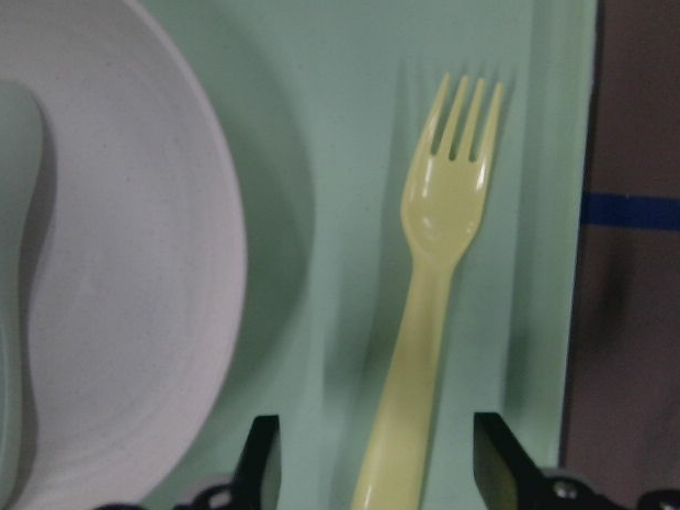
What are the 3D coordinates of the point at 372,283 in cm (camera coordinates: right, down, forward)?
(1.1, 1.0, 17.1)

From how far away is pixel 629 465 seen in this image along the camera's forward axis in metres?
0.17

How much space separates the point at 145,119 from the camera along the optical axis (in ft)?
0.55

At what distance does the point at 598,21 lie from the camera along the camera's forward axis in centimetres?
15.8

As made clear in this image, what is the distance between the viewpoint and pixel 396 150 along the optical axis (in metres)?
0.17

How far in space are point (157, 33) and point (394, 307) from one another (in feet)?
0.36

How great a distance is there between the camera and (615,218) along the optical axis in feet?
0.53

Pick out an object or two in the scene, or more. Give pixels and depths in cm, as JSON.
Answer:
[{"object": "plate", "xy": [127, 268], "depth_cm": 17.8}, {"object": "fork", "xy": [435, 310], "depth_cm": 16.7}]

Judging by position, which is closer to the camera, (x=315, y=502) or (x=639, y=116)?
(x=639, y=116)

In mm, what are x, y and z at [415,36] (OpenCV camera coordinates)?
(24, -70, 164)

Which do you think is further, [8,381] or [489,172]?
[8,381]

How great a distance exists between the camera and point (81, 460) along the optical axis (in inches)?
7.11

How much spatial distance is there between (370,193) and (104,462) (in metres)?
0.13

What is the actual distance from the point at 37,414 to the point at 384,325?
0.13 meters

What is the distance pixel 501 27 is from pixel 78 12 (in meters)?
0.14

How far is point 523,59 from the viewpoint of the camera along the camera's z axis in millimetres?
160

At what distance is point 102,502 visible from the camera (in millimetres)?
164
